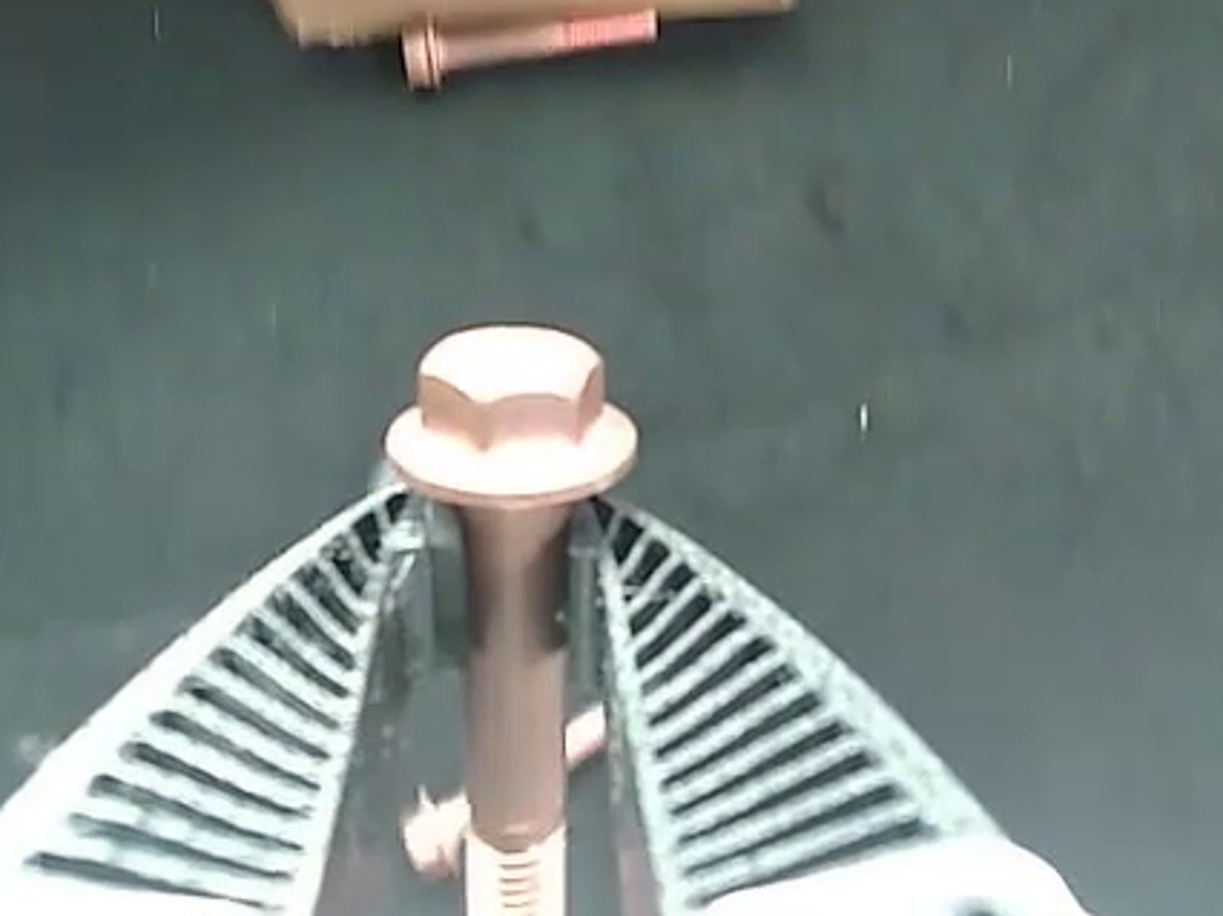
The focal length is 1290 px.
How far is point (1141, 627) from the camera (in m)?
0.35
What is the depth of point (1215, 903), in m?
0.32
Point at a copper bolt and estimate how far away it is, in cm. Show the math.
Position in the image: (434, 55)
Opposite edges: (406, 57), (641, 44)
Size in the image = √((641 − 406)² + (57 − 44)²) = 235 px
Physical size ≈ 8.0 cm
Depth = focal length × physical size ÷ size in the image = 1290 × 8.0 ÷ 235 = 43.9 cm
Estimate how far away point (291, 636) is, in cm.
10.4
